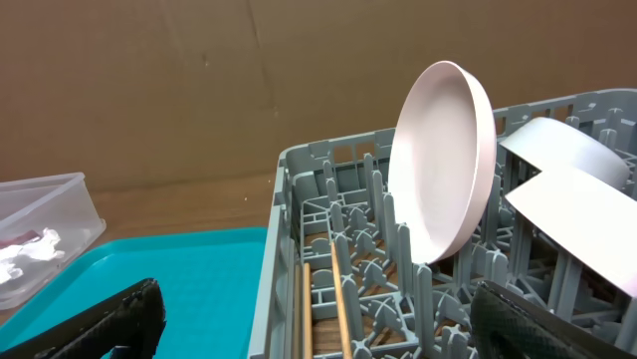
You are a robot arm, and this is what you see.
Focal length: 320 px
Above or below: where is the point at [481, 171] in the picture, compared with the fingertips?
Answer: above
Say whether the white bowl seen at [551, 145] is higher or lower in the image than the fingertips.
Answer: higher
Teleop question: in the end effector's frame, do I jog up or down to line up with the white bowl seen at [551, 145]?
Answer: down
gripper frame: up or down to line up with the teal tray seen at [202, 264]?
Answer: down
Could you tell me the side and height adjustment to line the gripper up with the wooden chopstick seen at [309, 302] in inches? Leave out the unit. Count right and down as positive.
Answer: (-0.3, +6.5)
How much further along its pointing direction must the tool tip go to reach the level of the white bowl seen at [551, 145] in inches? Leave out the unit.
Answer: 8.9
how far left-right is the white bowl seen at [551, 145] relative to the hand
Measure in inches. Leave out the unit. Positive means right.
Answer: +9.0
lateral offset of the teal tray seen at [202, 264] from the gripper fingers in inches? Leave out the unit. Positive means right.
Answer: -5.9
